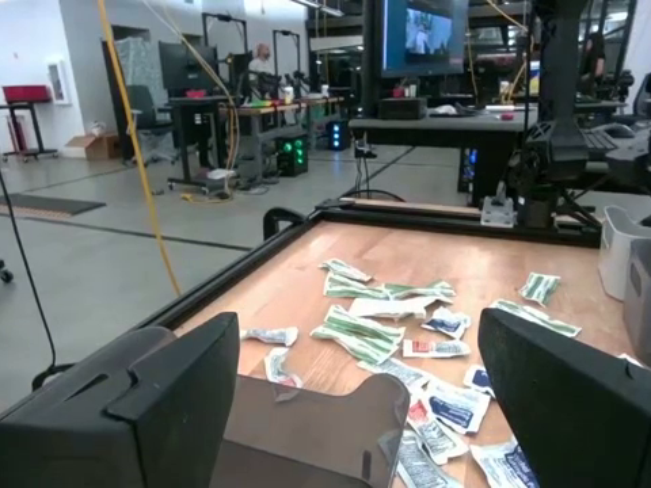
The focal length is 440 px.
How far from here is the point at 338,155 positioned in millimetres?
5532

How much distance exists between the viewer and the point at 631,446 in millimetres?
62

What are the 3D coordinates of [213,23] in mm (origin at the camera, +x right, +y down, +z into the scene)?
(-1175, -2308, 4569)

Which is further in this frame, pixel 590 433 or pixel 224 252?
pixel 224 252

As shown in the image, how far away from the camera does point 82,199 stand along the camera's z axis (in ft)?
13.091

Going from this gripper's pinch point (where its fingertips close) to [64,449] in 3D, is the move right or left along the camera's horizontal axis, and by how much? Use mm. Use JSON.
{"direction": "left", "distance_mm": 35}

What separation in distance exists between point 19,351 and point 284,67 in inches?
159.24

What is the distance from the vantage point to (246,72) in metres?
4.175

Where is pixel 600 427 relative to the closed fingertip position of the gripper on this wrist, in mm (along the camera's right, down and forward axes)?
(35, 8, -42)

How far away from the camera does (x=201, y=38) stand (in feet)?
15.077

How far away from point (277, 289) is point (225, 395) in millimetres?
453

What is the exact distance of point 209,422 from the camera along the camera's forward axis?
3.34 inches

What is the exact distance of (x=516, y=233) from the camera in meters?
0.700

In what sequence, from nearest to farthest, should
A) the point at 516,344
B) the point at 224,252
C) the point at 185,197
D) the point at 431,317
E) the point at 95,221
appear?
the point at 516,344 < the point at 431,317 < the point at 224,252 < the point at 95,221 < the point at 185,197

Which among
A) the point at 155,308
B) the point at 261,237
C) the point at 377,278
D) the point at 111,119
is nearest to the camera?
the point at 377,278

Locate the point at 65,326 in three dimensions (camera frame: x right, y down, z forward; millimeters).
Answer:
(-1231, 388, 2034)

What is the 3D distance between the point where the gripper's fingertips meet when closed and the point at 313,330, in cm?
34.9

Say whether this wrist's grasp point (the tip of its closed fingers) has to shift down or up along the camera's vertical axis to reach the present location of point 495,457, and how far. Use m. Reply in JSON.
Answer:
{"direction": "down", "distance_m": 0.122}

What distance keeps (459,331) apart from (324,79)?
491.9 cm

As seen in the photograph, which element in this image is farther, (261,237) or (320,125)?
(320,125)

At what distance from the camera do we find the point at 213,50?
439.9cm

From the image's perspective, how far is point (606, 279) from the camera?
519 millimetres

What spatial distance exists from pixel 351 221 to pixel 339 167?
453.2 cm

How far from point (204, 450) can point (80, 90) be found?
5823 millimetres

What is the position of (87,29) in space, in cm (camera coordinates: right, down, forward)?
(-267.0, -240.9, 483.8)

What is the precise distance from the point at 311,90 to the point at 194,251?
2.736 metres

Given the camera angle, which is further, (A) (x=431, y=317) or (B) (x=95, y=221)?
(B) (x=95, y=221)
